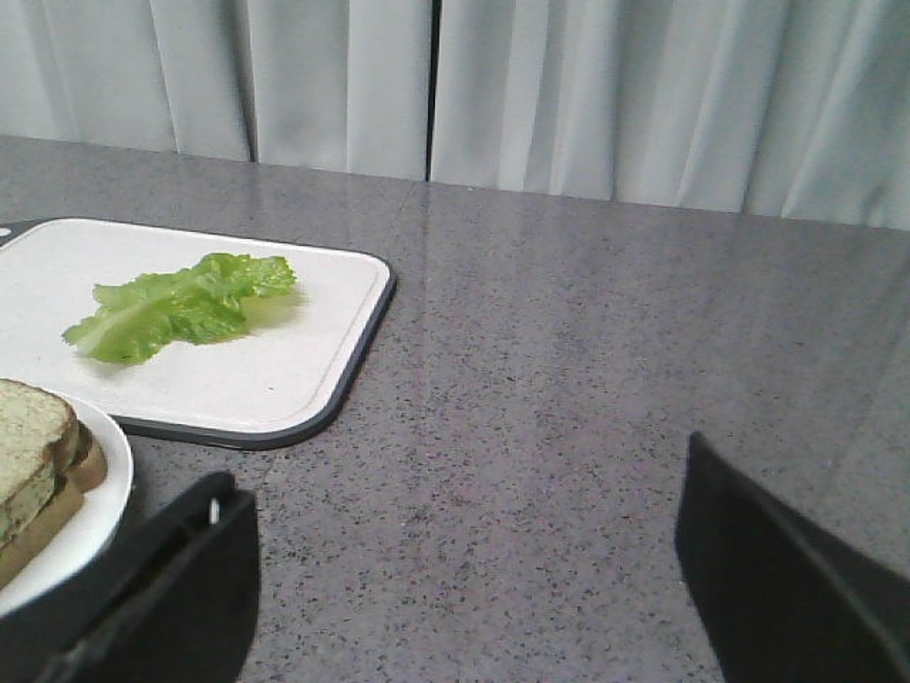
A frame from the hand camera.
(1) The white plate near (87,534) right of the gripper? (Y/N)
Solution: N
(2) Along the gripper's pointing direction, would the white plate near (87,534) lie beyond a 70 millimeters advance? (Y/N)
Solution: Y
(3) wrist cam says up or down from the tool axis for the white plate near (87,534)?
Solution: down
